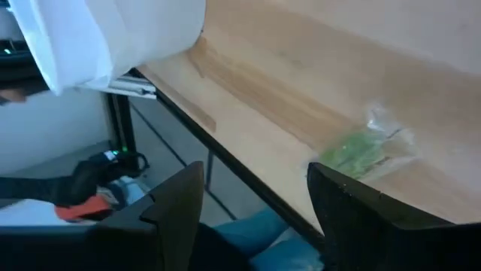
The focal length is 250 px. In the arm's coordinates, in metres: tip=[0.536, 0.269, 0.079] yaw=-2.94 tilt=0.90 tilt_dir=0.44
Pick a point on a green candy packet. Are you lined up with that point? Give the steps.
Green candy packet: at (360, 149)
Going straight down, the gripper lands at: (346, 127)
Gap right in the picture ≈ 0.011 m
Gap up in the picture ≈ -0.010 m
Picture right, in the arm's axes = (cos(yaw), sin(yaw)) = (cos(-2.94), sin(-2.94)) = (-0.980, -0.200)
Picture up, in the arm's axes = (-sin(yaw), cos(yaw)) = (0.200, -0.980)
Move = gap right × picture right + gap up × picture up = 0.011 × (-0.980, -0.200) + (-0.010) × (0.200, -0.980) = (-0.013, 0.008) m
Target = tip + move = (0.536, 0.269) + (-0.013, 0.008) = (0.523, 0.277) m
Distance to move = √((-0.013)² + 0.008²) = 0.015 m
Lined up (within 0.02 m)? 0.015 < 0.02, so yes
